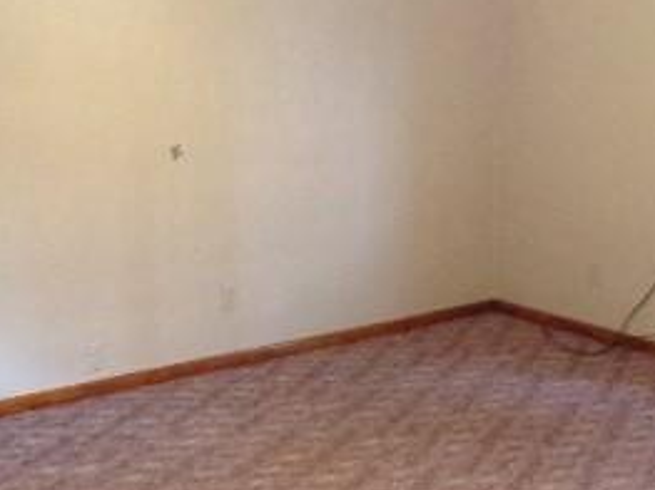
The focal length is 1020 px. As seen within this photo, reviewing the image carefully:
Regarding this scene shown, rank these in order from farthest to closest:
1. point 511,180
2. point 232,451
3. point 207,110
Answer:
point 511,180 → point 207,110 → point 232,451

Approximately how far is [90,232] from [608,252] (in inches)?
93.9

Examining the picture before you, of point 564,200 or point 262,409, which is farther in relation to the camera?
point 564,200

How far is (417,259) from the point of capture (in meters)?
5.09

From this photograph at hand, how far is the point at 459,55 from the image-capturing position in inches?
198

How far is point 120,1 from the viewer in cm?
400

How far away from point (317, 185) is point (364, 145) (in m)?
0.32

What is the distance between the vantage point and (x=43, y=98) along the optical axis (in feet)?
12.8

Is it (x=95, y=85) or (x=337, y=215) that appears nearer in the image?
(x=95, y=85)

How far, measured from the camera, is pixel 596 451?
3.58m

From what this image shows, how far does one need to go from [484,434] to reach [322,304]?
4.21ft

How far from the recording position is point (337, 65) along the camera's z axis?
15.2 ft

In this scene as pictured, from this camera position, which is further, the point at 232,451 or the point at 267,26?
the point at 267,26

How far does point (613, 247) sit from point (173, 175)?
2084 millimetres

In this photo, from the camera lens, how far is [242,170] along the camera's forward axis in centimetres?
444

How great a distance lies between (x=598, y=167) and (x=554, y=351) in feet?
2.92

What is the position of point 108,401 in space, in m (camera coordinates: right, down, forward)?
(-0.87, 0.62, 4.13)

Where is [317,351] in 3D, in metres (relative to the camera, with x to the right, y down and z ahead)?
(-0.04, 0.49, 4.74)

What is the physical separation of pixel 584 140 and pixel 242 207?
1662 millimetres

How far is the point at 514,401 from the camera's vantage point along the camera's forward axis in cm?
409

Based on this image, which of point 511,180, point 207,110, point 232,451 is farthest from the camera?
point 511,180

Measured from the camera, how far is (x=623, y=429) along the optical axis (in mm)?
3772

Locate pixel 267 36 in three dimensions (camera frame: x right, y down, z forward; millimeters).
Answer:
(-259, -913, 4399)
